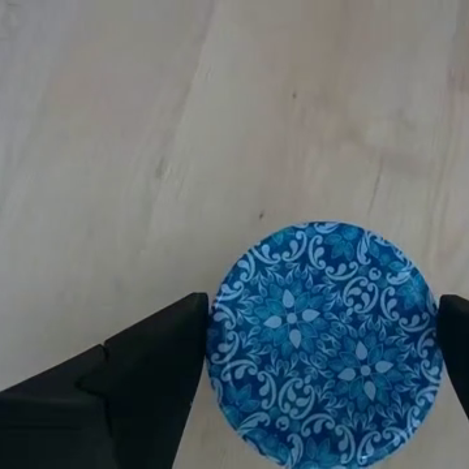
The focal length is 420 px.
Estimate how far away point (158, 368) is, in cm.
7.5
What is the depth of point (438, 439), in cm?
14.4
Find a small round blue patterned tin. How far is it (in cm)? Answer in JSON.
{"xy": [326, 364], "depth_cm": 10.4}
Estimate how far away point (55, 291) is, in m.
0.135
